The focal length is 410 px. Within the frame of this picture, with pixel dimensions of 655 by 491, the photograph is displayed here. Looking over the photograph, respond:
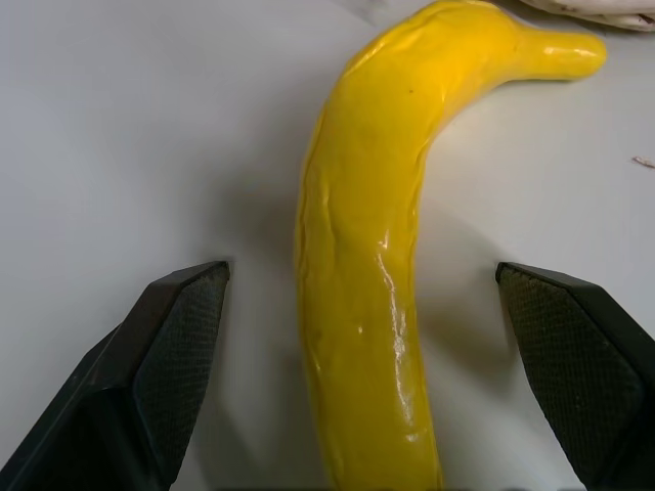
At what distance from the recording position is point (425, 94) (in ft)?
0.283

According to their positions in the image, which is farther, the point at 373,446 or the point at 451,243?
the point at 451,243

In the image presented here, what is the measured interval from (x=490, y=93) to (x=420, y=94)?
5.3 centimetres

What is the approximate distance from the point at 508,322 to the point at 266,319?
0.199 ft

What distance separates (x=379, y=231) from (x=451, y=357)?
42 mm

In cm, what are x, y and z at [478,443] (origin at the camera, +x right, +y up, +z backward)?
(3.4, -4.4, -8.9)

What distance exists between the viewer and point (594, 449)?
0.216ft

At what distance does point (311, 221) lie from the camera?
7.9cm

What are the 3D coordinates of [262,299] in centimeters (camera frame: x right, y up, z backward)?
(-1.6, -1.3, -10.2)

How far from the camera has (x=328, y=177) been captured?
7.9 cm

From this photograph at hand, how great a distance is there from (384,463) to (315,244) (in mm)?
42

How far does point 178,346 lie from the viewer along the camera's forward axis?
71 millimetres

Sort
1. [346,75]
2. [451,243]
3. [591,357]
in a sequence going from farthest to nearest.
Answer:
[451,243]
[346,75]
[591,357]

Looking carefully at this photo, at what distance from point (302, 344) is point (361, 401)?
16 mm

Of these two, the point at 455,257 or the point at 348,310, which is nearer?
the point at 348,310

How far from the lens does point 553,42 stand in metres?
0.113

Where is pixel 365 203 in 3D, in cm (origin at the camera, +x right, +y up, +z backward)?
(0.8, 0.8, -7.7)

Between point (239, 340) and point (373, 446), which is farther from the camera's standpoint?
point (239, 340)

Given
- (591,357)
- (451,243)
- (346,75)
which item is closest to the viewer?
(591,357)

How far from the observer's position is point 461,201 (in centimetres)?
11.2

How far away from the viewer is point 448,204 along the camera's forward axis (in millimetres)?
112

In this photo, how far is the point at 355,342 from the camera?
2.87 inches

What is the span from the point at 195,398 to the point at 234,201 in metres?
0.053
